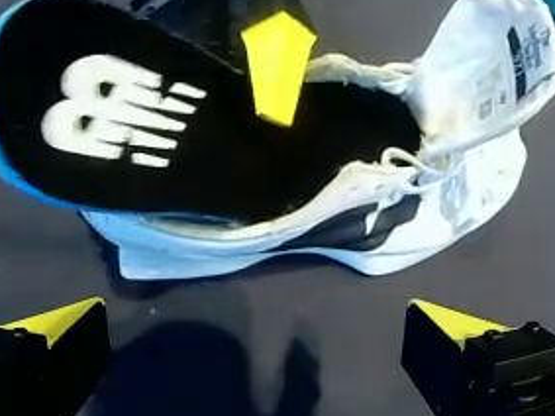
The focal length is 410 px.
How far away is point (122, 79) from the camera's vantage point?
0.11 m

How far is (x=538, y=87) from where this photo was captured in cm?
12.5

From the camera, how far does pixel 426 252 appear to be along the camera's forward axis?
0.825ft

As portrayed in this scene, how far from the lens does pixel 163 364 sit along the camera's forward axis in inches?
9.02

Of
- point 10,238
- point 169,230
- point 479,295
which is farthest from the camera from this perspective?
point 479,295

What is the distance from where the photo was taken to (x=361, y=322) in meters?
0.26

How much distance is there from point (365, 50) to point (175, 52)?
0.762ft

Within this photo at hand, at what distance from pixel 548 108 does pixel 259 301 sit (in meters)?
0.33

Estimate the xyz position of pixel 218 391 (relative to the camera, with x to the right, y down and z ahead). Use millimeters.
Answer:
(-34, 111, 231)

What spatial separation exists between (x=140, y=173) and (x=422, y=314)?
8.8cm

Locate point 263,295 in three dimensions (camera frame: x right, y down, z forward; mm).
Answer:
(-8, 54, 251)

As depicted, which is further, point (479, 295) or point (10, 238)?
point (479, 295)

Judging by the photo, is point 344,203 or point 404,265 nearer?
point 344,203

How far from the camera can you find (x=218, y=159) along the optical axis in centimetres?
13.9

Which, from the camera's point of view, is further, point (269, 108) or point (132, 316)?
point (132, 316)

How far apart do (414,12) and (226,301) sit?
300 millimetres

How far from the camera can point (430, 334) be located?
97 millimetres

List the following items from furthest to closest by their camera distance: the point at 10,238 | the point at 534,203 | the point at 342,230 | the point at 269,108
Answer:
the point at 534,203, the point at 10,238, the point at 342,230, the point at 269,108

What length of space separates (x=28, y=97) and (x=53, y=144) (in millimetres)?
14

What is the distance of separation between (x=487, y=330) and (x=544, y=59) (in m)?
0.11

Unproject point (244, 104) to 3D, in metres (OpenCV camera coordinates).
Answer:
(-0.012, -0.038, 0.149)

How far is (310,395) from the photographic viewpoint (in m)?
0.24

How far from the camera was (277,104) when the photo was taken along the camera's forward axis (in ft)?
0.49
